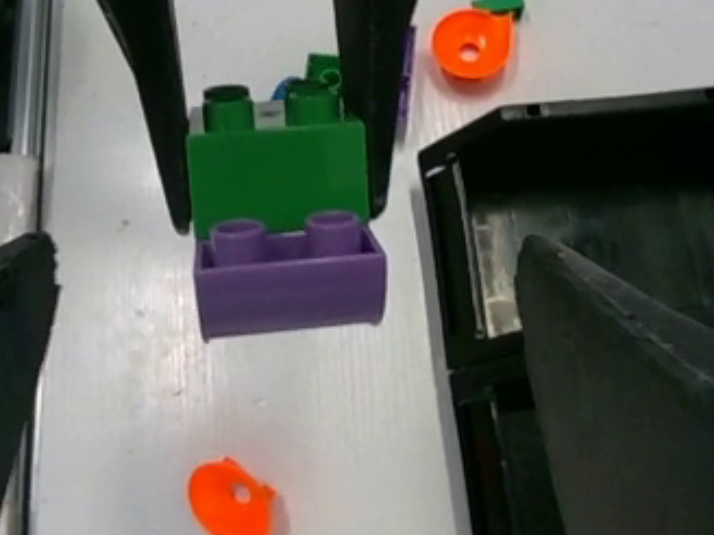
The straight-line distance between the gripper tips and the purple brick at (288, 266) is 1.1 centimeters.
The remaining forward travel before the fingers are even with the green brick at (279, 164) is 1.3 centimeters.
